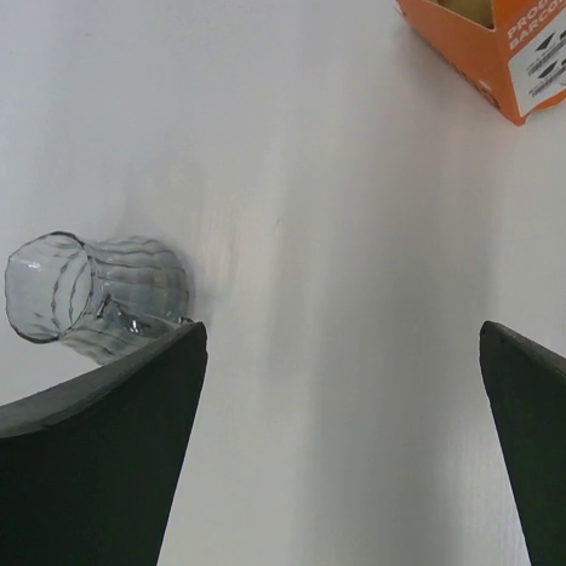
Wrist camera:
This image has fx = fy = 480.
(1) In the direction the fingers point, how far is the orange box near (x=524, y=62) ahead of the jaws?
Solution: approximately 174 millimetres
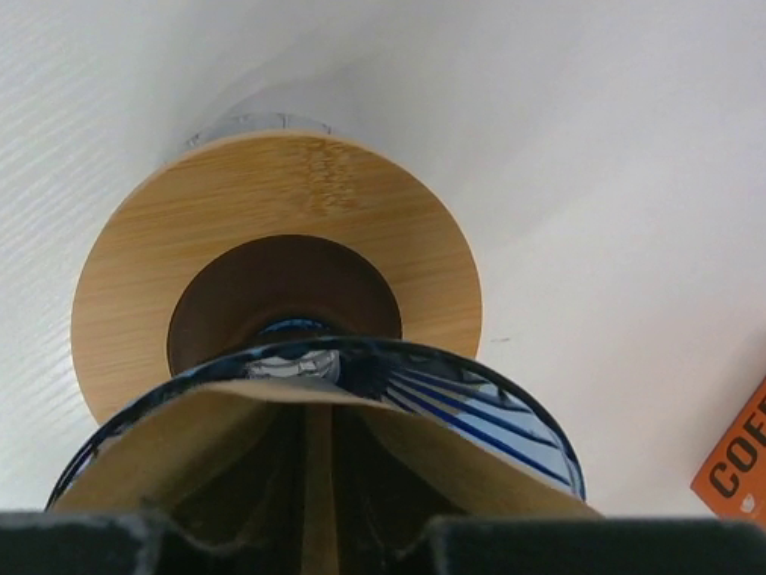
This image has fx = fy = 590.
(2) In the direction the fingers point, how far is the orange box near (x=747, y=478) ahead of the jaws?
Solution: approximately 74 millimetres
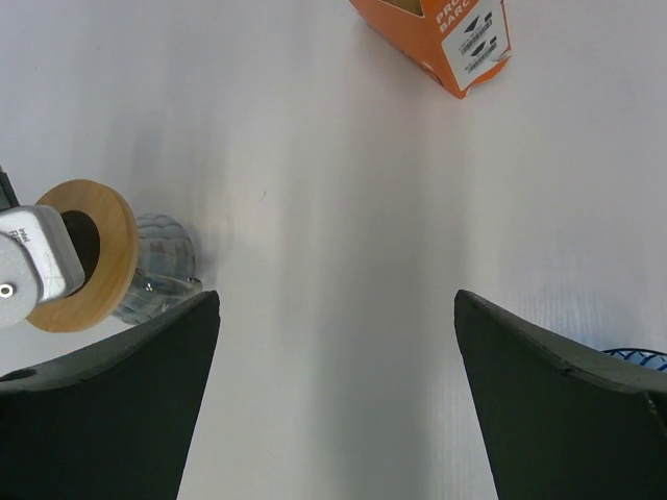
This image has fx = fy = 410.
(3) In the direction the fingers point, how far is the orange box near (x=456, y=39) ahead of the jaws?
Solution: approximately 192 millimetres
